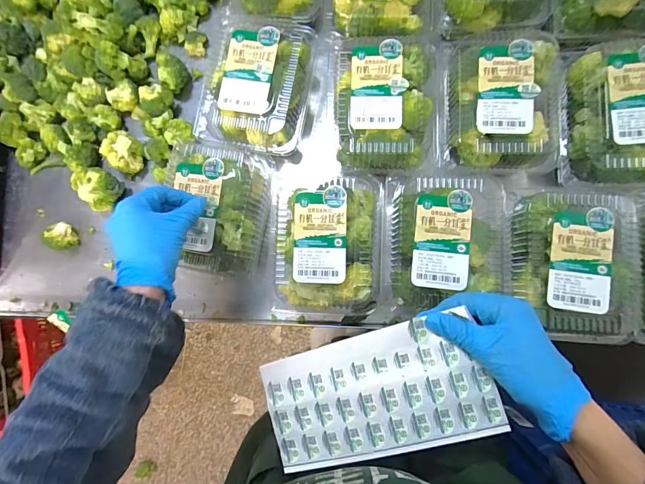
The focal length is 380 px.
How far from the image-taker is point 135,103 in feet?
1.879

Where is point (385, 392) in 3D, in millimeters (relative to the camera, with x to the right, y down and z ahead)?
(58, 138, 347)

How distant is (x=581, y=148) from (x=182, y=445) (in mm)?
1525

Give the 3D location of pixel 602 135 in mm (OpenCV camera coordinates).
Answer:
(320, -121, 434)

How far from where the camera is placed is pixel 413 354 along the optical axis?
1.152ft

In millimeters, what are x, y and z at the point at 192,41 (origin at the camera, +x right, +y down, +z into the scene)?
(-197, -304, 576)

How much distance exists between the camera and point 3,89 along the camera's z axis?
22.14 inches

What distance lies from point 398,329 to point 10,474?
311 mm

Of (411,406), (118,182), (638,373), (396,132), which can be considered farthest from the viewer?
(638,373)

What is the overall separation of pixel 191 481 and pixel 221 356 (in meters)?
0.467

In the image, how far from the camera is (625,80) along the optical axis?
42.2cm

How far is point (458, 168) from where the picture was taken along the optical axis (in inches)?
19.09

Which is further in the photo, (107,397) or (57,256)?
(57,256)

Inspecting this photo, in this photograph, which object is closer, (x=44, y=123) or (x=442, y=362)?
(x=442, y=362)

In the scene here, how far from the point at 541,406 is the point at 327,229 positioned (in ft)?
0.852

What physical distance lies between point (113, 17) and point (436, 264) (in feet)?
1.841

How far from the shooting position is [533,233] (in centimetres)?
44.1

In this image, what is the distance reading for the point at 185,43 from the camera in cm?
58.1

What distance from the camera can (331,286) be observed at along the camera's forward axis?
1.474ft

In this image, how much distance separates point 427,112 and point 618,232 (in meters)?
0.247

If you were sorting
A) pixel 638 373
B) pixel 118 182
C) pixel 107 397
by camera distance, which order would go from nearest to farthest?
pixel 107 397 < pixel 118 182 < pixel 638 373

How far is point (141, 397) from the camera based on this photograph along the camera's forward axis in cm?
32.1

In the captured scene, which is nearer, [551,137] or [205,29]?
[551,137]
